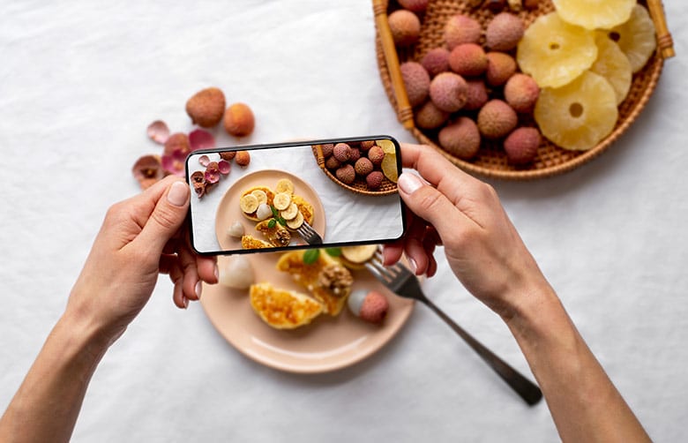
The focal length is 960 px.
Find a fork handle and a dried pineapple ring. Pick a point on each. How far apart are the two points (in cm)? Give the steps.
Fork handle: at (494, 361), depth ≈ 89.1 cm
Dried pineapple ring: at (578, 112), depth ≈ 88.5 cm
Difference in the image plane ≈ 24.3 cm
Depth difference = 89.1 - 88.5 = 0.6 cm
Distance = √(difference in the image plane² + depth difference²) = √(24.3² + 0.6²) = 24.3 cm
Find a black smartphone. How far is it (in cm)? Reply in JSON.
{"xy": [295, 196], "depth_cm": 71.8}
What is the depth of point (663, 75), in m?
0.922
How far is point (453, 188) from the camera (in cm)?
73.1
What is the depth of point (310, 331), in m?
0.883
